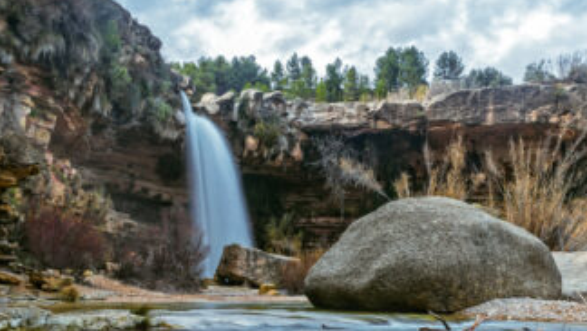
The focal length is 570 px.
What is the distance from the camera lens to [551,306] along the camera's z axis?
16.3 feet

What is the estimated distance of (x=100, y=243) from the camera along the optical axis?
37.0ft

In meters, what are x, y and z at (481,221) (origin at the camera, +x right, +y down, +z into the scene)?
(1.96, 0.59, 5.74)

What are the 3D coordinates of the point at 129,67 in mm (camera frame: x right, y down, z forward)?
(-4233, -2546, 15851)

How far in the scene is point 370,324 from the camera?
4.20m

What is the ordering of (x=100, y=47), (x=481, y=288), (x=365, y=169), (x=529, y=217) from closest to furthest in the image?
1. (x=481, y=288)
2. (x=529, y=217)
3. (x=100, y=47)
4. (x=365, y=169)

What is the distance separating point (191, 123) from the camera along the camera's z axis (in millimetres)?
16940

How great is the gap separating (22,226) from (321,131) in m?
9.49

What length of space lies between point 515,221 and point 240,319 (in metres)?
5.06

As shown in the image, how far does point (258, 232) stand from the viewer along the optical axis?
60.6 ft

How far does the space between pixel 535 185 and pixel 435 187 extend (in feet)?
5.23

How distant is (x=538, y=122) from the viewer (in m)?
15.5

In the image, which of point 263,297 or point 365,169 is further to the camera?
point 365,169

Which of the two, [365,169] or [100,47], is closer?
[100,47]

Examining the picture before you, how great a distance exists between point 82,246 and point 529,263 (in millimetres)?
7907

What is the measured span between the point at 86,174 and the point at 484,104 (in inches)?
436

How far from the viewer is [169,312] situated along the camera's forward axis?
509 cm

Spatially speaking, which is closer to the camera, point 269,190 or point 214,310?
point 214,310

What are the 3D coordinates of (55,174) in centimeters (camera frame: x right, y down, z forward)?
(-533, 24, 1375)

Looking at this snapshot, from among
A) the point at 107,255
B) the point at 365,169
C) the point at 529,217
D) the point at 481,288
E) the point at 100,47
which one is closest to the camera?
the point at 481,288

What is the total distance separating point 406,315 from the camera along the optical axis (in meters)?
4.94

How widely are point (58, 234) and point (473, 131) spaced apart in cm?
1131

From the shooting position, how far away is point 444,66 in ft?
112
